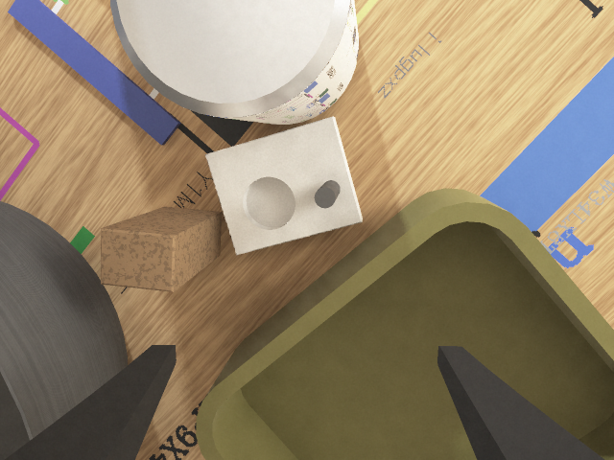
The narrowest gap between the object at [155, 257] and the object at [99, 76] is 3.2 centimeters.
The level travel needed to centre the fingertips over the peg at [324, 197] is 3.8 centimeters.
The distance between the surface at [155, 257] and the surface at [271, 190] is 7.6 centimeters.
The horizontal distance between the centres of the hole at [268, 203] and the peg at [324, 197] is 3.2 centimeters.
